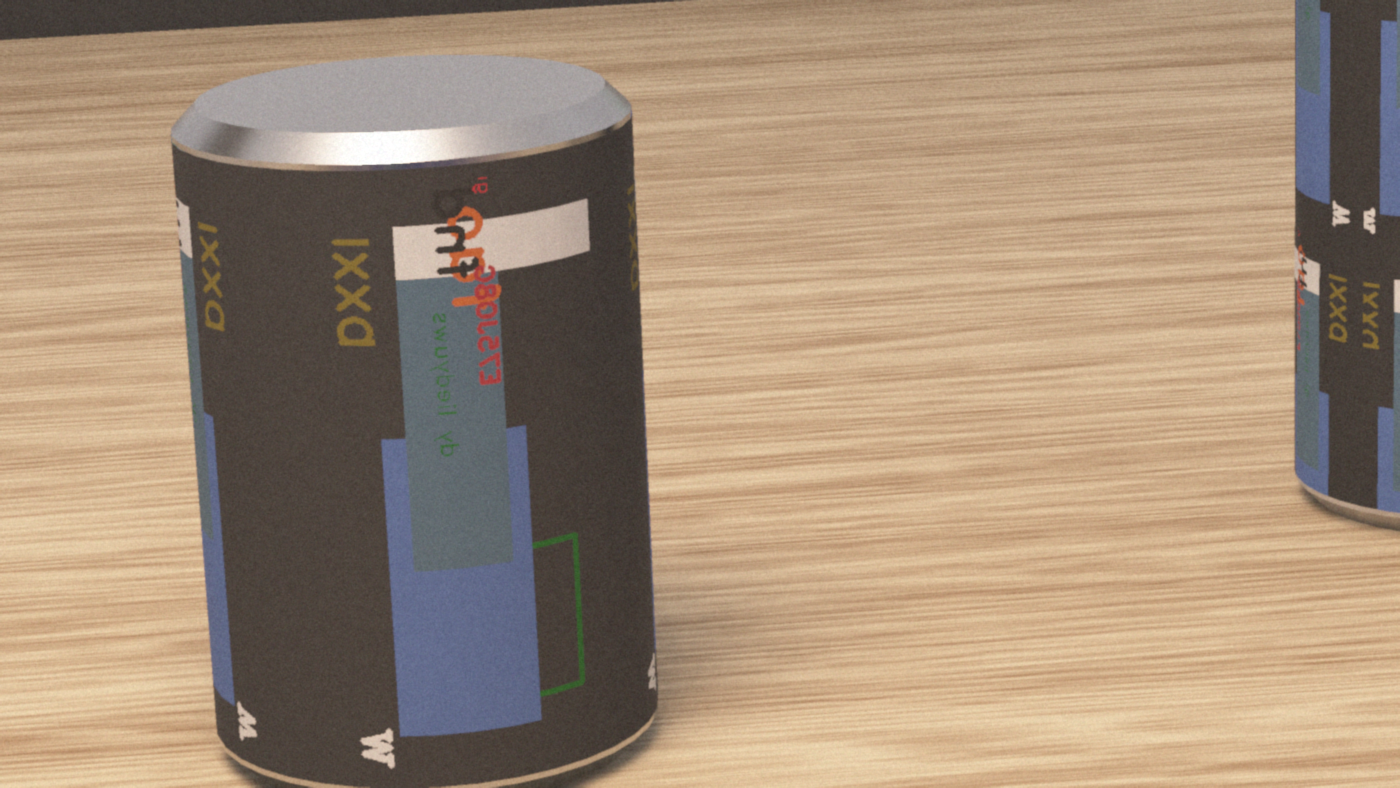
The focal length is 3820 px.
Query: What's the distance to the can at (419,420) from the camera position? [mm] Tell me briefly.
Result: Estimated at 590 millimeters.
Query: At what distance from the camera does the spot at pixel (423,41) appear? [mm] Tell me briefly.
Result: Its depth is about 1301 millimeters.
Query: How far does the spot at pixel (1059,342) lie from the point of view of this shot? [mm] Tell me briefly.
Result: The camera is 878 millimeters from the spot at pixel (1059,342).
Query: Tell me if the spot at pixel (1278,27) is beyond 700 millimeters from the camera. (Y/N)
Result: Y.
